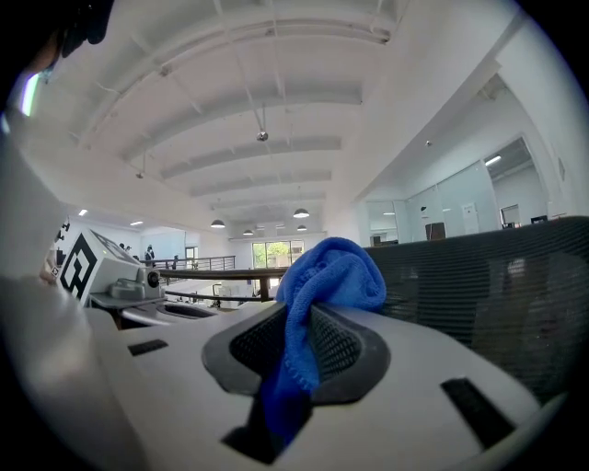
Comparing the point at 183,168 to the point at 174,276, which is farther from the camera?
the point at 183,168

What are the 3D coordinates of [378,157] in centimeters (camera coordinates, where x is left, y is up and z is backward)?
(-121.5, 115.2, -177.7)

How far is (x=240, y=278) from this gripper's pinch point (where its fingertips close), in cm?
105.6

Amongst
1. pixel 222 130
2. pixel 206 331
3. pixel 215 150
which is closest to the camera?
pixel 206 331

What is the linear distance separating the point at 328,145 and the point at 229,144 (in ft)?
8.011

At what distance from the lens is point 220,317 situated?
6.6 cm

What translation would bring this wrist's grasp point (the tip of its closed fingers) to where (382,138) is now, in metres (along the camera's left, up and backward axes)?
(-1.200, 1.409, -1.460)

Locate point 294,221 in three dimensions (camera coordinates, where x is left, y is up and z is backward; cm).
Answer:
(12.7, 54.8, -587.9)

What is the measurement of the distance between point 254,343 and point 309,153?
3974 mm

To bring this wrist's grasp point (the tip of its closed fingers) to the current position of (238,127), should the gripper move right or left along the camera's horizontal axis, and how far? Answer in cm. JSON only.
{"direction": "left", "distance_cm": 126.4}

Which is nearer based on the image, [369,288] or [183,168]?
[369,288]

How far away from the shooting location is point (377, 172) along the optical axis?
1.890 metres

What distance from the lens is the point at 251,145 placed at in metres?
3.051

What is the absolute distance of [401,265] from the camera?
0.366ft

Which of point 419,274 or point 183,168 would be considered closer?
point 419,274

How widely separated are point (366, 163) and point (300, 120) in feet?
5.235

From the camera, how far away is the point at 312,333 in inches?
3.66

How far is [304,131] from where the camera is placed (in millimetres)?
2689

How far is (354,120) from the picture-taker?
7.285 feet

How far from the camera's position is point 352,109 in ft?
6.720

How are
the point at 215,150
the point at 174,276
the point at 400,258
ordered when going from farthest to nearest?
the point at 215,150
the point at 174,276
the point at 400,258

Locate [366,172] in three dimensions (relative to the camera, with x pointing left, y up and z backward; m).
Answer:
(-1.227, 1.103, -2.228)

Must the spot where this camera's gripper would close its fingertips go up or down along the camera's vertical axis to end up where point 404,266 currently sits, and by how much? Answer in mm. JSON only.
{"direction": "up", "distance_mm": 23}

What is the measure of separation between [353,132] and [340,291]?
10.952 feet

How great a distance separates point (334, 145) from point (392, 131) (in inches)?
79.67

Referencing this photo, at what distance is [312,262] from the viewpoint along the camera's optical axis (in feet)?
0.367

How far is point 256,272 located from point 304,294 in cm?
101.7
